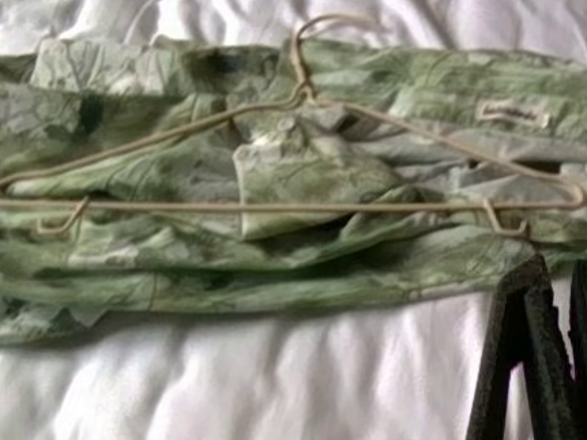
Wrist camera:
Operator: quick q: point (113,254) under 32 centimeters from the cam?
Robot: No
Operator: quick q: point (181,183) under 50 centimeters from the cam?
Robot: No
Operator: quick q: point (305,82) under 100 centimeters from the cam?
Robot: Yes
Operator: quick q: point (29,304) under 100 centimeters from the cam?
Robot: Yes
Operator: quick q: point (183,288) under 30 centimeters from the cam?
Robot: No
